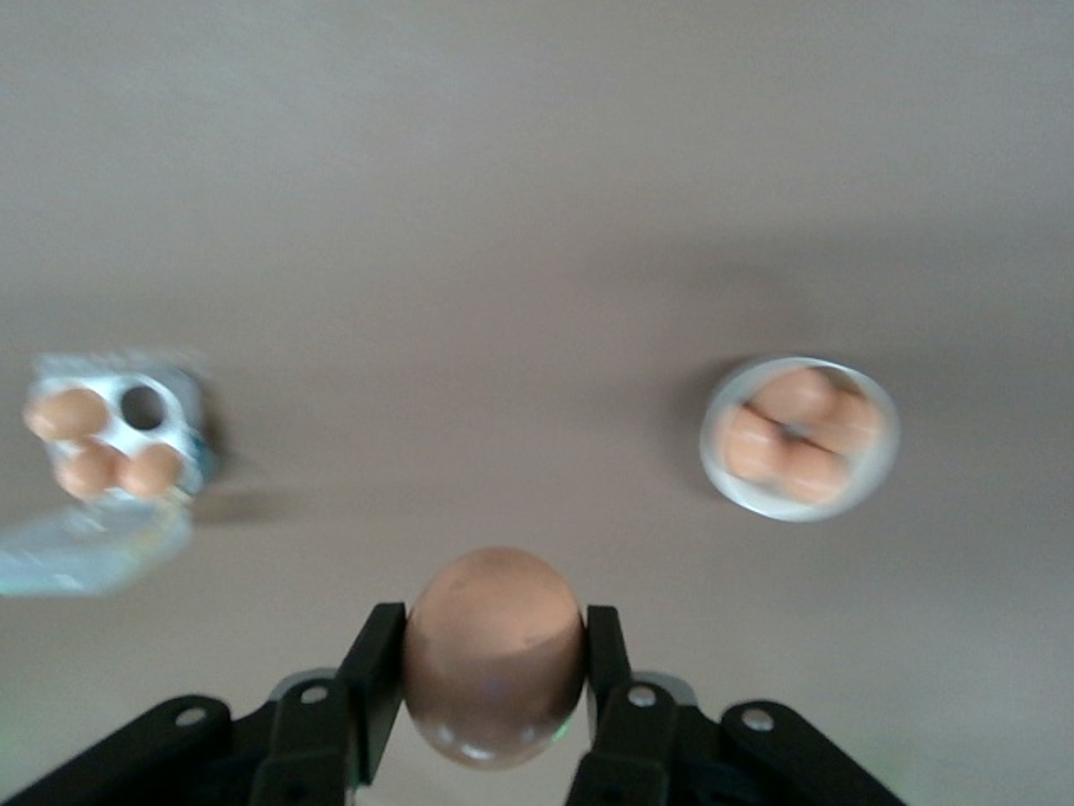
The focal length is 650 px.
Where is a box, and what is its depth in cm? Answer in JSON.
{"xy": [114, 429], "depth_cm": 46.1}
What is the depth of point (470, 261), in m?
0.446
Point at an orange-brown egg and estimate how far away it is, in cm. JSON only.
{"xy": [492, 680], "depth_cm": 14.0}
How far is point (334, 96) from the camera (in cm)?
41.0
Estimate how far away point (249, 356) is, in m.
0.479
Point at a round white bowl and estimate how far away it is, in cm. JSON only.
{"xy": [838, 492], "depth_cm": 44.8}
